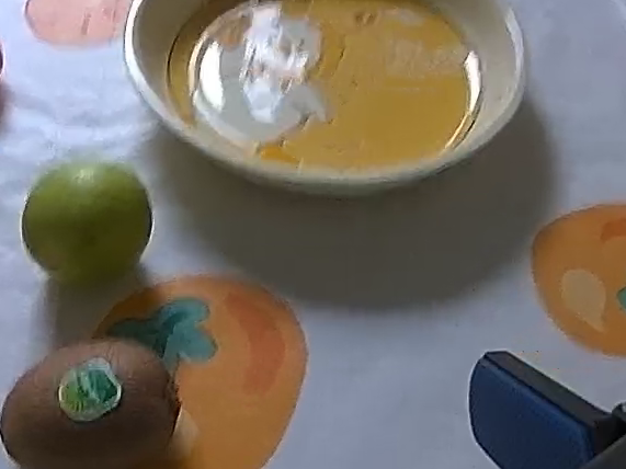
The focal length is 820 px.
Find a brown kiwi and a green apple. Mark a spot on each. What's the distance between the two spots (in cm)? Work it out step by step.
Brown kiwi: at (95, 409), depth ≈ 27.3 cm
Green apple: at (83, 220), depth ≈ 31.6 cm
Gap in the image plane ≈ 6.3 cm
Depth gap = 31.6 − 27.3 = 4.3 cm
Distance = √(gap in the image plane² + depth gap²) = √(6.3² + 4.3²) = 7.6 cm
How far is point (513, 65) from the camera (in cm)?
37.9
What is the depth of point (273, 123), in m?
0.394
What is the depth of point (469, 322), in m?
0.324
